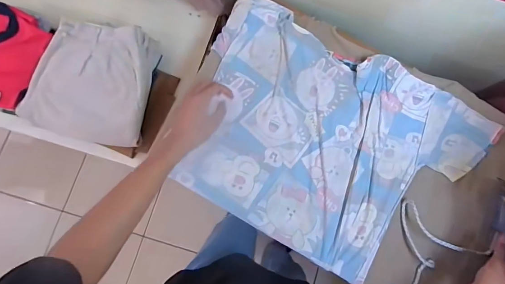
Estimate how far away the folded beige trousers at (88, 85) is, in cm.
77.1
